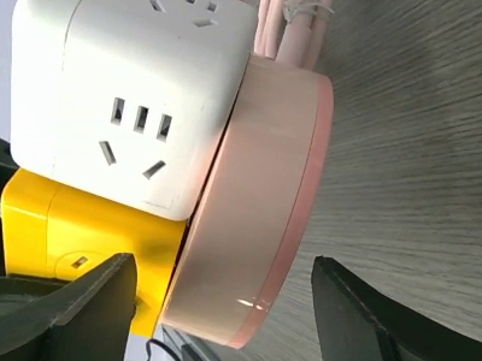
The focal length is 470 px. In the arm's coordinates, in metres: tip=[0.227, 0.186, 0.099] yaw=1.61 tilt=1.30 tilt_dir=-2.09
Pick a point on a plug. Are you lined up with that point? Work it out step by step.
Plug: at (130, 54)
Where the gripper would land if lowered straight down: (221, 266)
Error right in the image ≈ 0.007 m, after correcting for the viewing angle (in raw pixels, the point is left of the landing spot)
Error up in the image ≈ 0.064 m
Image right, in the arm's axes = (cos(yaw), sin(yaw)) = (cos(1.61), sin(1.61)) = (-0.039, 0.999)
Image up, in the arm's axes = (-sin(yaw), cos(yaw)) = (-0.999, -0.039)
Move = error right · image right + error up · image up = 0.007 · (-0.039, 0.999) + 0.064 · (-0.999, -0.039) = (-0.064, 0.004) m
Goal = tip + move = (0.227, 0.186) + (-0.064, 0.004) = (0.163, 0.190) m
Distance to move = √((-0.064)² + 0.004²) = 0.064 m
Lined up (within 0.02 m)? 0.064 ≥ 0.02, so no
